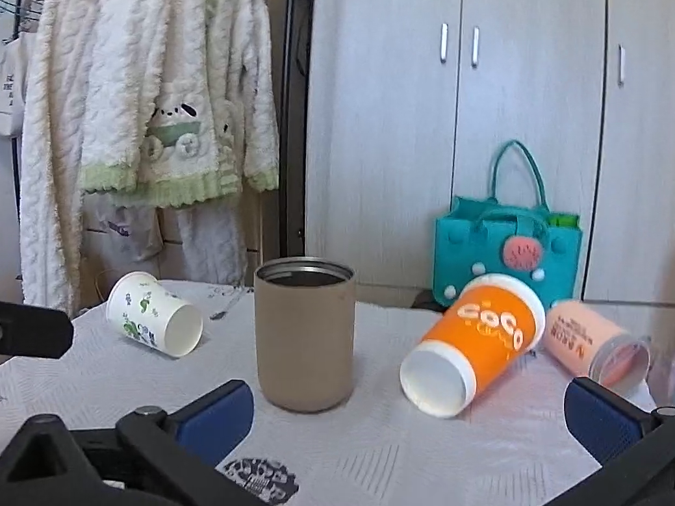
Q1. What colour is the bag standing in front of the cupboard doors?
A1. The bag is teal green.

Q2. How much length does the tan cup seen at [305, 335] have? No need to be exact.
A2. 12 cm.

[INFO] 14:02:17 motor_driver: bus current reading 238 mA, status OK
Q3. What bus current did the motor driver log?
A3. 238 mA

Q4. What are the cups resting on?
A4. A white textured cloth

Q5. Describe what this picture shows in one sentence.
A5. Between the dark jaws of a gripper, an upright tan tumbler stands among three cups lying on their sides on a white-covered surface, with fluffy clothes, a teal bag and pale cupboards behind.

